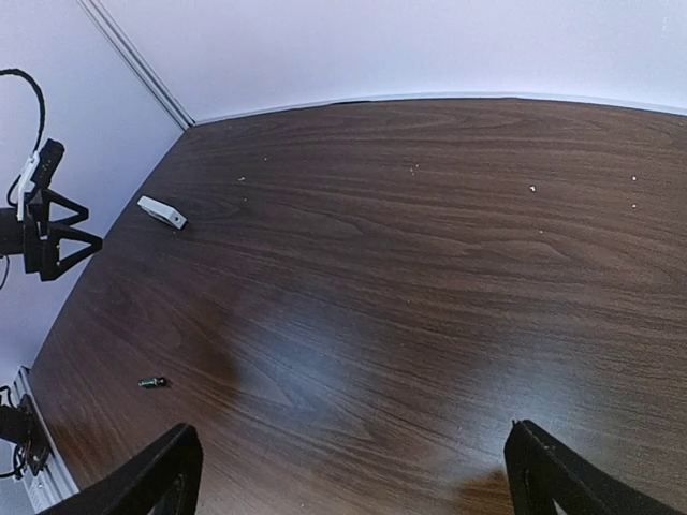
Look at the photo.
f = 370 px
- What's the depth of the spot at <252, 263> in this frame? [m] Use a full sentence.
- From where the picture was taken, the spot at <252, 263> is about 0.423 meters away.
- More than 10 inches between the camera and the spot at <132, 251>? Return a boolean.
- true
